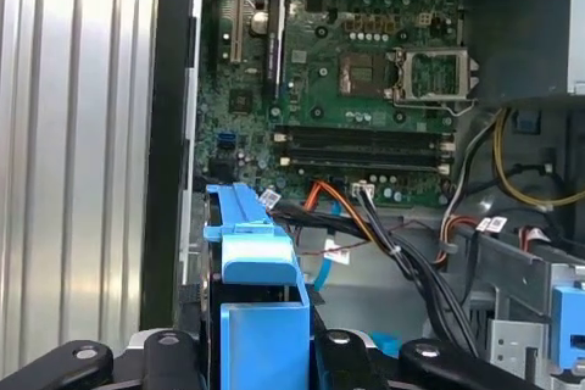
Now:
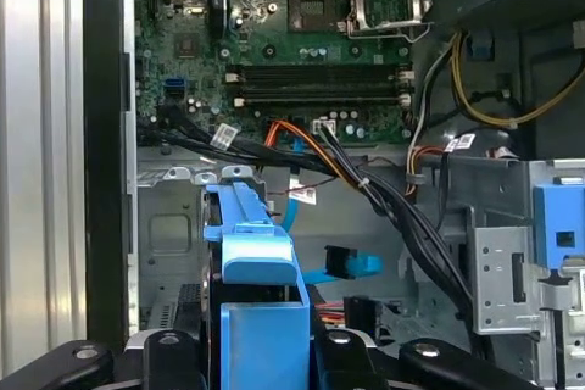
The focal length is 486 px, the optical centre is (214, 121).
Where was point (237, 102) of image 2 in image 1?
[282, 161]
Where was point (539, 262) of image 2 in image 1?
[552, 359]
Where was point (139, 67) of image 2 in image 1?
[196, 117]
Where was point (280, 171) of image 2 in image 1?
[317, 231]
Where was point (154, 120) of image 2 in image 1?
[205, 170]
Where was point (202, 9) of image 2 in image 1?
[257, 69]
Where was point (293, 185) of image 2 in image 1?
[328, 246]
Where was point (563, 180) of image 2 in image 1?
[584, 285]
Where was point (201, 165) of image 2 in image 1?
hidden
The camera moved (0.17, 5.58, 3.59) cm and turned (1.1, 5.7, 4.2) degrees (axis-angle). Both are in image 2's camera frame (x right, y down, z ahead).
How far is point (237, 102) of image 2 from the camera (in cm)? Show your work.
Match in image 1: (282, 161)
Lens distortion: small
Corrected for the turn = (282, 161) rotated by (-1.1, -5.7, -4.2) degrees = (236, 167)
Shift in y = 167 - 102 = 65 px
Pixels from centre = 167 - 121 = 46 px
Depth = (focal length × move down - pixels from centre × move ahead) / shift = (486 × 5.58 - 46 × 3.59) / 65 = (2711.88 - 165.14) / 65 = 2546.74 / 65 = 39.2 cm
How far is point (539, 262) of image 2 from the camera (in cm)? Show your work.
Match in image 1: (552, 359)
Lens distortion: too large to triangulate
Estimated depth ≈ 26.8 cm
